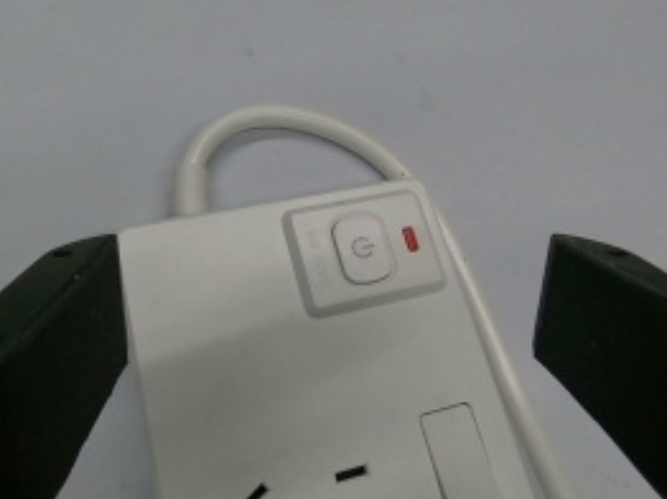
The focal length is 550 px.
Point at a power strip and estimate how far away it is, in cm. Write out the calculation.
Location: (337, 459)
Edges: (149, 432), (489, 369)
Span in the image = √((489 - 149)² + (432 - 369)²) = 346 px
Physical span ≈ 8.4 cm
Depth = focal length × physical span / span in the image = 550 × 8.4 / 346 = 13.4 cm
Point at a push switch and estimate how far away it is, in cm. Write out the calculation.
Location: (365, 253)
Edges: (354, 218), (373, 281)
Span in the image = √((373 - 354)² + (281 - 218)²) = 66 px
Physical span ≈ 1.7 cm
Depth = focal length × physical span / span in the image = 550 × 1.7 / 66 = 14.2 cm
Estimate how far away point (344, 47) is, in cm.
19.1
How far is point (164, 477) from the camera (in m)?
0.121
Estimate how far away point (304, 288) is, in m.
0.138
